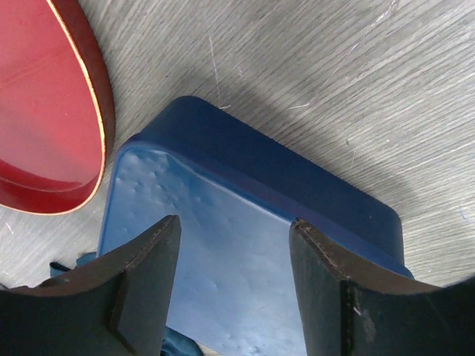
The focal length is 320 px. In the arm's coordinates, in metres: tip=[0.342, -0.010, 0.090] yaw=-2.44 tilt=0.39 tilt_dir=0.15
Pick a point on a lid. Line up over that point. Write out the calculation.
Lid: at (21, 101)
Where the gripper would land: (248, 188)
Gap right in the picture ≈ -0.210 m
Gap up in the picture ≈ -0.003 m
Picture right, in the arm's axes = (cos(yaw), sin(yaw)) = (cos(-2.44), sin(-2.44)) = (-0.764, -0.645)
Picture up, in the arm's axes = (-sin(yaw), cos(yaw)) = (0.645, -0.764)
Move = gap right × picture right + gap up × picture up = -0.210 × (-0.764, -0.645) + (-0.003) × (0.645, -0.764) = (0.159, 0.138) m
New position = tip + move = (0.342, -0.010) + (0.159, 0.138) = (0.501, 0.128) m
Length of the move = √(0.159² + 0.138²) = 0.211 m
Lined up before moving (within 0.02 m)? 0.211 ≥ 0.02, so no
